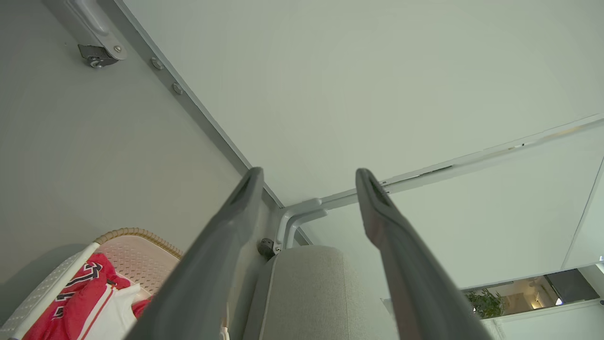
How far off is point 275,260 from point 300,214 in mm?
272

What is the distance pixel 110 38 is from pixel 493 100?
0.954 metres

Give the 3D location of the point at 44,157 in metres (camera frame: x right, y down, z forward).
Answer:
(-0.440, -0.012, 0.372)

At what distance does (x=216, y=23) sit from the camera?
54.5cm

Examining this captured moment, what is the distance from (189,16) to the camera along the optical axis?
53.6cm

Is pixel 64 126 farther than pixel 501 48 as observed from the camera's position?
No

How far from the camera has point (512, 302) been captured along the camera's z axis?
3518 millimetres

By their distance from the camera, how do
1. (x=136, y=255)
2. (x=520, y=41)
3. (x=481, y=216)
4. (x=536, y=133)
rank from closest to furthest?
(x=136, y=255), (x=520, y=41), (x=536, y=133), (x=481, y=216)

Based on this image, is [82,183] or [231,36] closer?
[82,183]

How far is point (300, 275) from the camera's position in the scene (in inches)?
25.04

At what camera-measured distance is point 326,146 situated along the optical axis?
755 millimetres

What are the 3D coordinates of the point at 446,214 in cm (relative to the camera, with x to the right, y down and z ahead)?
(56.9, 19.7, 90.5)

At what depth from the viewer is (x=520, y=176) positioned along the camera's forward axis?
2.545ft

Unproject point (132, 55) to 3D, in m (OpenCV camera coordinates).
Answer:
(-0.452, -0.293, 0.601)

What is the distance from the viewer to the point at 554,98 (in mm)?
599

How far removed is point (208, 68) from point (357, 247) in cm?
95.3

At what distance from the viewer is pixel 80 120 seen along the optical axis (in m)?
0.442

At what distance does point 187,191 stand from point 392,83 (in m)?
0.626

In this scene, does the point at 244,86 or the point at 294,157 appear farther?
the point at 294,157

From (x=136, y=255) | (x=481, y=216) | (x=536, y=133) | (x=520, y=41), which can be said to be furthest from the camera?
(x=481, y=216)

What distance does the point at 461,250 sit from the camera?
104.1 centimetres

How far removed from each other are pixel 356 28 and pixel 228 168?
0.588 m

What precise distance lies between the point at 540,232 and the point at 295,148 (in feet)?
3.659
